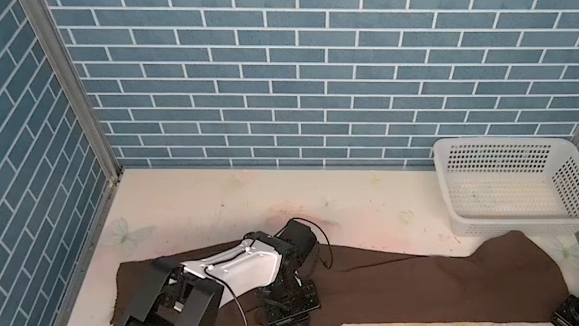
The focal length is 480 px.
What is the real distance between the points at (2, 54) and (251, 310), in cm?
64.2
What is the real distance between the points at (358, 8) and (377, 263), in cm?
52.8
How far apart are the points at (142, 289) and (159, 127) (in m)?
0.720
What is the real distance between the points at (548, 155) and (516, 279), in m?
0.358
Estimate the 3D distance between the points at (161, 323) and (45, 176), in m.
0.612
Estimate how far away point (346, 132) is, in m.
1.180
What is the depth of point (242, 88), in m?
1.083
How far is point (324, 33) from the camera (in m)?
0.975
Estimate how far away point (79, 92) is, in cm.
106.6
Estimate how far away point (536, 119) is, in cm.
116.0
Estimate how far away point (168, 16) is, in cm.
94.7
